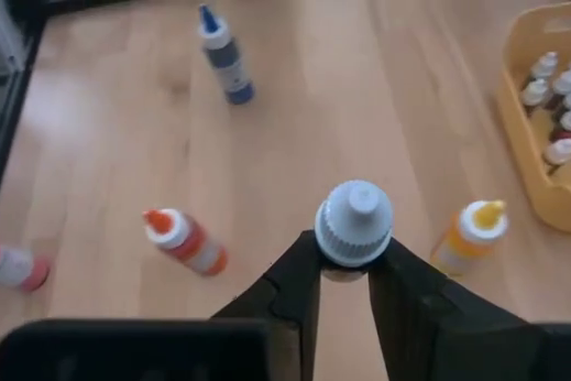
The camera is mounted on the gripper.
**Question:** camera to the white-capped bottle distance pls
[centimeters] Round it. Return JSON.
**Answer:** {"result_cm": 7}

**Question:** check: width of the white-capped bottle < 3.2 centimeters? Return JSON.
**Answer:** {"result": true}

